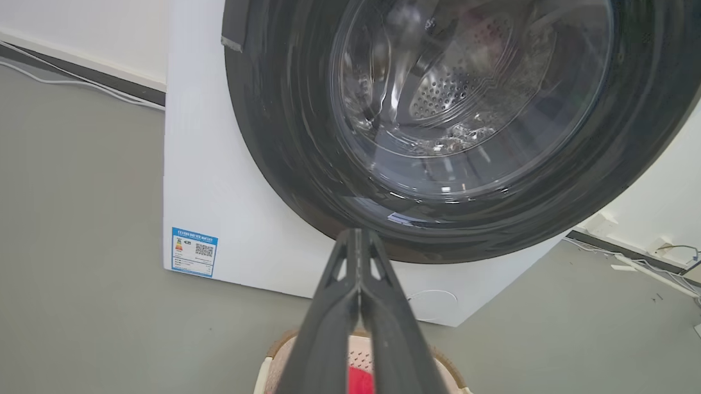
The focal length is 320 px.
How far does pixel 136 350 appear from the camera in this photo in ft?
1.446

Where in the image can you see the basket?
(261,382)

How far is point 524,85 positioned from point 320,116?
0.767 ft

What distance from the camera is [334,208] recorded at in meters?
0.380

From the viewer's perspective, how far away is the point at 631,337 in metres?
0.848

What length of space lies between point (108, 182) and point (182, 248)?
0.269 meters

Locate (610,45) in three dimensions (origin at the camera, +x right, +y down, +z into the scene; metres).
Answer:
(0.252, -0.147, 0.285)

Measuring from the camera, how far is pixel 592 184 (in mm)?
359

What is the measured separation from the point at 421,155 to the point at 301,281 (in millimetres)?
279

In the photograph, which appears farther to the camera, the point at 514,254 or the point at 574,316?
the point at 574,316

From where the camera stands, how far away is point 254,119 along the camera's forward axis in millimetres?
315

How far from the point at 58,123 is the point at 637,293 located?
1704 millimetres

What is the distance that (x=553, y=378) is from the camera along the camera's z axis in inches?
26.23

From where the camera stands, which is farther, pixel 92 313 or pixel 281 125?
pixel 92 313

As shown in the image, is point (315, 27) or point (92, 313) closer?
point (315, 27)

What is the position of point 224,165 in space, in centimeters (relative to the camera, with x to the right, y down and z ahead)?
(-15.1, -3.8, 37.5)

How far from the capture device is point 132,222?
56.7 centimetres

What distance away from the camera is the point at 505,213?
400 mm
